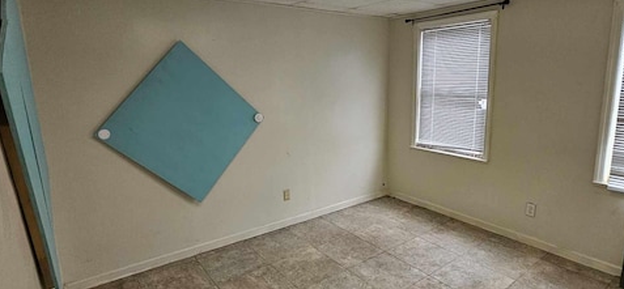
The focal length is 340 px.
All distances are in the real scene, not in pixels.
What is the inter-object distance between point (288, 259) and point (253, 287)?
44 cm

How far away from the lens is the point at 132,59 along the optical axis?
259cm

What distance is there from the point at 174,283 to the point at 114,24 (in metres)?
1.97

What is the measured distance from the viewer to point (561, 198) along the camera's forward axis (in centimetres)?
276

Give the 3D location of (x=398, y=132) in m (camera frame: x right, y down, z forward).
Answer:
(1.07, -0.15, 4.15)

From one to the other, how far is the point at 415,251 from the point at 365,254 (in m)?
0.44

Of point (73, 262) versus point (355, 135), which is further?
point (355, 135)

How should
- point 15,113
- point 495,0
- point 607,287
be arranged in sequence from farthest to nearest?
point 495,0 > point 607,287 > point 15,113

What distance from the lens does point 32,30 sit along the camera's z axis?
223 cm

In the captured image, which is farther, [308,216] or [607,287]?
[308,216]

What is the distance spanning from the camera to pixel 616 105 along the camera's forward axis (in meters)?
2.38

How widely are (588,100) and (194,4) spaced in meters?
3.17

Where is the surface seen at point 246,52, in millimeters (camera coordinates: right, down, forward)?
(-583, -829, 3055)

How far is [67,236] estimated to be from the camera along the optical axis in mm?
2573

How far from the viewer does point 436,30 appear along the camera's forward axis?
352 cm

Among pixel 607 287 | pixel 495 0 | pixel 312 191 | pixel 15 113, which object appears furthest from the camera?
pixel 312 191

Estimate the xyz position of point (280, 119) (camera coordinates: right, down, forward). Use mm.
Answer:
(-304, -252, 3376)

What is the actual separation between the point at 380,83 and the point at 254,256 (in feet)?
7.90

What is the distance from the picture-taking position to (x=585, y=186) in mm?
2608

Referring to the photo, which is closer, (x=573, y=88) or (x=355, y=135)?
(x=573, y=88)

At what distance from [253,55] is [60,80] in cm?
142

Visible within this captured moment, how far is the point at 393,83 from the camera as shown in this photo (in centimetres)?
409

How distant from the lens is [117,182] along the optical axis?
8.81 feet
